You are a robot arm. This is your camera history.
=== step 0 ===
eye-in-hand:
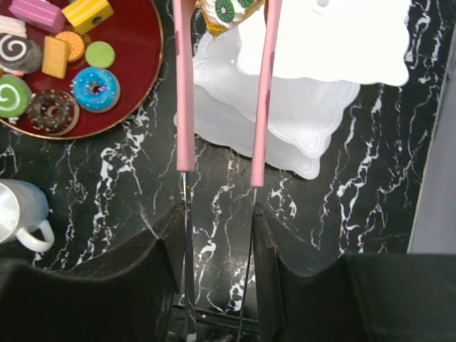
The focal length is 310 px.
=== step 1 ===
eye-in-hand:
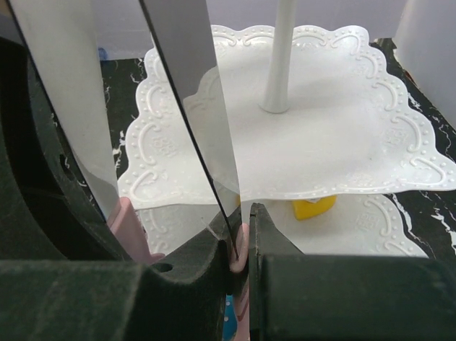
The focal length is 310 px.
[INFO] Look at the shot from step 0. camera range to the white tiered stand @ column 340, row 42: 0.255 metres
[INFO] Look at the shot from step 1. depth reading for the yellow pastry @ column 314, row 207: 0.315 metres
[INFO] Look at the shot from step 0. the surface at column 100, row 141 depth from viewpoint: 0.497 metres
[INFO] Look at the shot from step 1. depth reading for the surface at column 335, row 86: 0.243 metres
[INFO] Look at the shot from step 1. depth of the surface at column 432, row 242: 0.300 metres
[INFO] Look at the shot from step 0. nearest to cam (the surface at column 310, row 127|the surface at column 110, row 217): the surface at column 310, row 127
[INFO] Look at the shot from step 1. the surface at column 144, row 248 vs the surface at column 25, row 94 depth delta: 0.068 metres
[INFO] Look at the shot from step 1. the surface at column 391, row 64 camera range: 0.528 metres
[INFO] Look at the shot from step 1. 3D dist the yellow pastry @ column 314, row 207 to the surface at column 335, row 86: 0.128 metres
